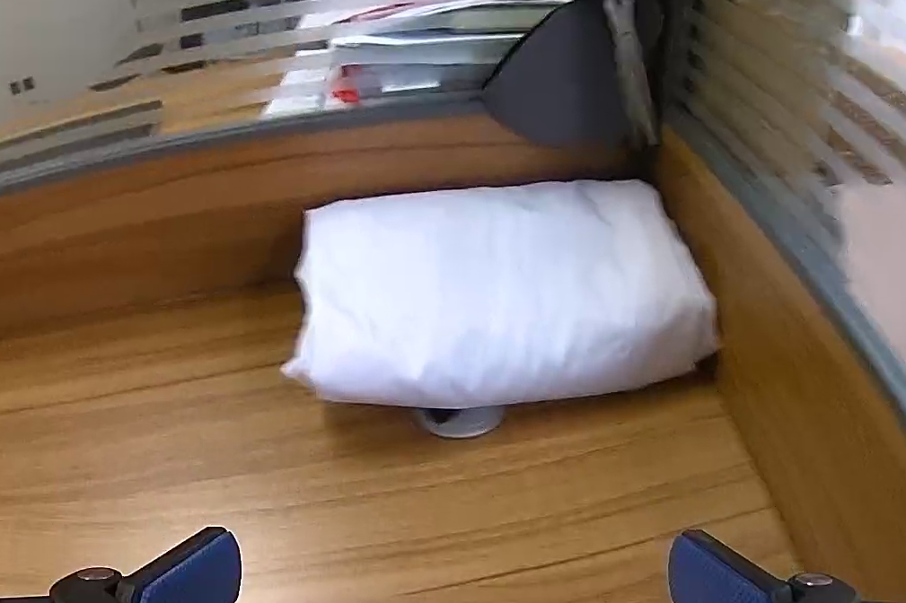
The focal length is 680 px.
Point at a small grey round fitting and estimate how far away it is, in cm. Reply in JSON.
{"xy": [461, 422], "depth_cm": 43.9}
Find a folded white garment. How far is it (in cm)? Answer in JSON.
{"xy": [505, 292], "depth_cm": 43.1}
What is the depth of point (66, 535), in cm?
38.7
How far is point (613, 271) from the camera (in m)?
0.440
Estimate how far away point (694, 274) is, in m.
0.439
